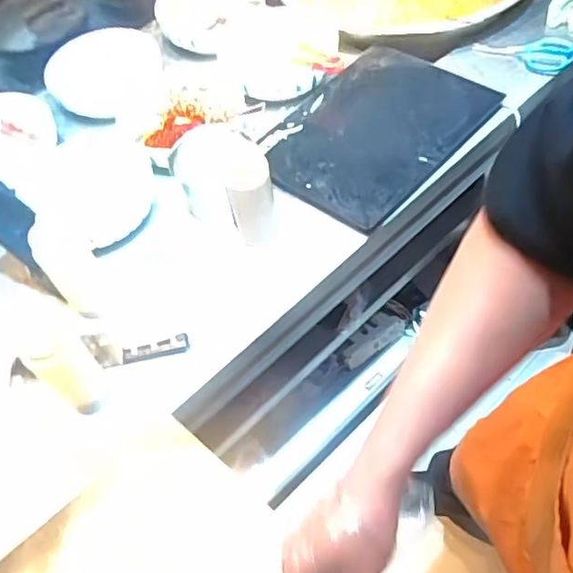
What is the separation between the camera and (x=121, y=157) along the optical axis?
115.6 cm

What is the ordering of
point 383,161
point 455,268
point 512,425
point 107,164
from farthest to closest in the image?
point 107,164 → point 383,161 → point 512,425 → point 455,268

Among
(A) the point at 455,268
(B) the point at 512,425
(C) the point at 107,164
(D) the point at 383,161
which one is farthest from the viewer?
(C) the point at 107,164

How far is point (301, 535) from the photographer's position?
39.6cm

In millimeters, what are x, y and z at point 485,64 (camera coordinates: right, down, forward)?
(390, -418, 1183)

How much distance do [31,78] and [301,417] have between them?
956 millimetres

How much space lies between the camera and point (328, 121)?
1.10 meters

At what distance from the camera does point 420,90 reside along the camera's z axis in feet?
3.67

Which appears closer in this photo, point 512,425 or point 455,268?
point 455,268

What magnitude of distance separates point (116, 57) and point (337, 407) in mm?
903

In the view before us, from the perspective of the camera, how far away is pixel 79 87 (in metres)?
1.23

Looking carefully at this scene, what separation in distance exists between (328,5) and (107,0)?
1.667 ft

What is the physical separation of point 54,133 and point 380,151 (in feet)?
2.05

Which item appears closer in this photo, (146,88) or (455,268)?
(455,268)

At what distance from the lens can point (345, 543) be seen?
0.39 metres

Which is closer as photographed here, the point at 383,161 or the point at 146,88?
the point at 383,161

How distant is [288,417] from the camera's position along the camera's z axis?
1.35 m

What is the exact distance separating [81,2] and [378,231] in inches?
35.00

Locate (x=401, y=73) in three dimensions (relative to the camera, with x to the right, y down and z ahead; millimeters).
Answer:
(222, -394, 1163)

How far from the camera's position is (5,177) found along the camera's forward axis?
1121mm

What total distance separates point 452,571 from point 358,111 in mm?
1053

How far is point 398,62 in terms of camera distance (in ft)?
3.92

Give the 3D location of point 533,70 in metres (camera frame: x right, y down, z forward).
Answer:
(0.476, -0.400, 1.156)
